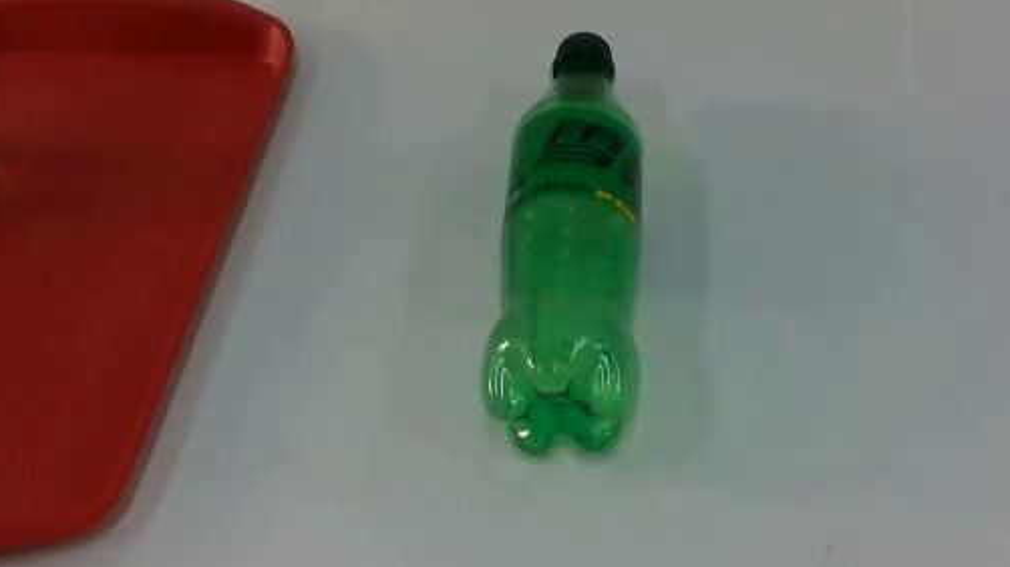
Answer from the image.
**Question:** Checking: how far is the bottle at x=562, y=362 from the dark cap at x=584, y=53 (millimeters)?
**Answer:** Somewhere around 207 millimetres.

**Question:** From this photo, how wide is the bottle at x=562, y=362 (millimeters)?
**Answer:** My estimate is 56 millimetres.

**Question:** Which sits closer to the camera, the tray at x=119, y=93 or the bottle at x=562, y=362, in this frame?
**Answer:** The closer one is the bottle.

